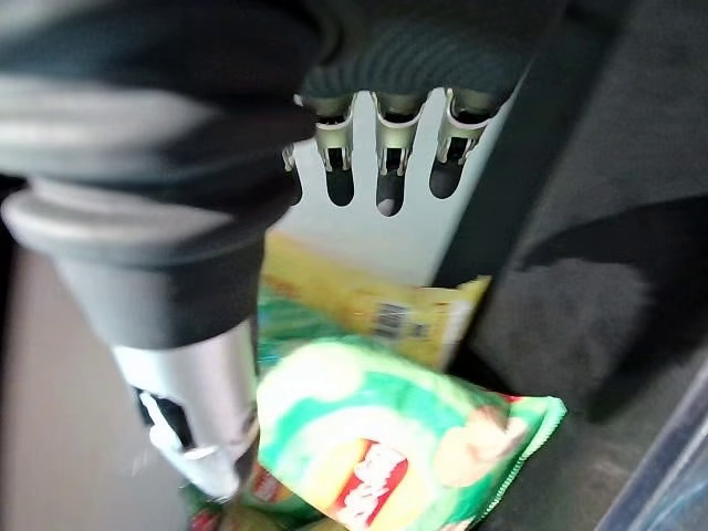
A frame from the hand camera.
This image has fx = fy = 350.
Operator: Using depth, how far is pixel (378,22) from pixel (447,116)? Round it.
Robot: approximately 8 cm
Operator: How far is pixel (166,370) from me, looking through this camera? Round it.
Robot: approximately 7 cm
Operator: Distance of pixel (612,370) relative to pixel (217,277)? Round it.
Robot: approximately 24 cm
Operator: Pixel (447,116) and pixel (217,277): which is further from the camera?
Robot: pixel (447,116)
Operator: In this picture, how far from the camera is pixel (675,491)? Round it.
Robot: approximately 18 cm
Operator: How far is pixel (611,361) from me, looking through this camera? Round it.
Robot: approximately 21 cm
Operator: Report the depth value at pixel (378,22). Round it.
Robot: approximately 6 cm
Operator: Using depth, how far is pixel (611,361) from pixel (675,491)? Round it.
Robot: approximately 7 cm
